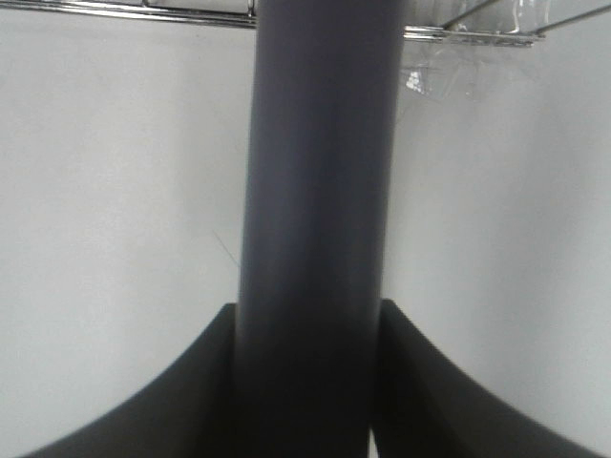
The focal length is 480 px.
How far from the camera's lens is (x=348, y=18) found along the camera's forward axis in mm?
85

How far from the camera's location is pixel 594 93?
20.7 cm

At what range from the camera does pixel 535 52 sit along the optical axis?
20.0 cm

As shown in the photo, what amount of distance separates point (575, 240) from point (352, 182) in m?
0.180

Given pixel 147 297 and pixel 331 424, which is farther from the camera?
pixel 147 297

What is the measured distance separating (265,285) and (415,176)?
134mm

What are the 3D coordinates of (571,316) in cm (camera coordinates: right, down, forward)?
(13.0, 5.1, 23.5)

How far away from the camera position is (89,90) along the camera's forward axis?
186 millimetres

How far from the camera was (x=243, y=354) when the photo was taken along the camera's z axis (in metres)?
0.095

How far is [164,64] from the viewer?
0.186 metres

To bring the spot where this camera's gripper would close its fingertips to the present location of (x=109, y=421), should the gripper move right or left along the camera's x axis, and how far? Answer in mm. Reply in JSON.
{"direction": "left", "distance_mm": 28}

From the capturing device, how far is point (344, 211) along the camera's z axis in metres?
0.088

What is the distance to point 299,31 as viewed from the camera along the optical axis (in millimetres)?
86

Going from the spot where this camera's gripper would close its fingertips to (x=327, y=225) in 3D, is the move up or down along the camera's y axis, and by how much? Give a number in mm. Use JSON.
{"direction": "up", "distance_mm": 29}

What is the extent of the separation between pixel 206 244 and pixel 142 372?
6.8cm

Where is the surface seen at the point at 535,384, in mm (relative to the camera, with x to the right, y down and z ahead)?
(116, 87, 244)

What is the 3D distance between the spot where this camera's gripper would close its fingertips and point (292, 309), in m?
0.035

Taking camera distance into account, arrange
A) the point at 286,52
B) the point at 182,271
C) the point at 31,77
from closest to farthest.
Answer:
1. the point at 286,52
2. the point at 31,77
3. the point at 182,271

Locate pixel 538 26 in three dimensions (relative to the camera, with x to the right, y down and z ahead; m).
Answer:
(0.095, -0.076, 0.197)

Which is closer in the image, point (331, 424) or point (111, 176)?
point (331, 424)

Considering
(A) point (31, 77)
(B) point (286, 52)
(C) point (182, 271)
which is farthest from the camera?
(C) point (182, 271)

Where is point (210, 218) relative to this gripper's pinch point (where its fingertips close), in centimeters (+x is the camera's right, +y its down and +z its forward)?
(-4.1, -2.9, 8.4)

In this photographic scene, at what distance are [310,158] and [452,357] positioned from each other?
183 millimetres

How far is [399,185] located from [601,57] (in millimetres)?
99

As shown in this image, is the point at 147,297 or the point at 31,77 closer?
the point at 31,77

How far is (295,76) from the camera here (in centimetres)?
8.6

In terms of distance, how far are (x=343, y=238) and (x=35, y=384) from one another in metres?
0.194
